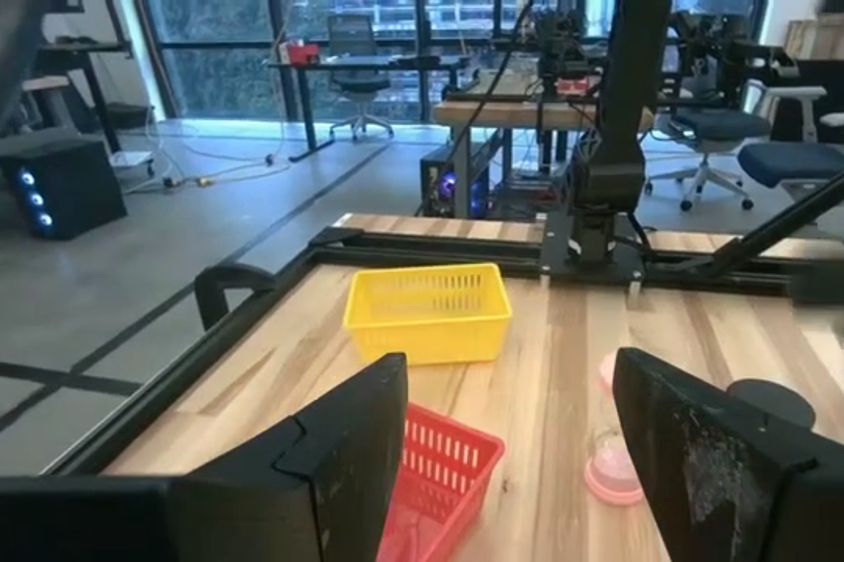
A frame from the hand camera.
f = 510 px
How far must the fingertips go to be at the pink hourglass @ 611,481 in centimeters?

about 27.2 centimetres

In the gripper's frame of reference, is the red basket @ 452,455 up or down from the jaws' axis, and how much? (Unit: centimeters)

16.8 centimetres down

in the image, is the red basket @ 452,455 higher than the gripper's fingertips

no

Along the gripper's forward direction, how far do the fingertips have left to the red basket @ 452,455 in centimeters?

about 18.4 centimetres

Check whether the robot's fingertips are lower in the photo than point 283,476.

no

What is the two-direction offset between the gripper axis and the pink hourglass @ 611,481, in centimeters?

8.5 centimetres to the right, 18.6 centimetres down

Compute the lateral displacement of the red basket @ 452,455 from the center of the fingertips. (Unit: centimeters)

2.3 centimetres to the left

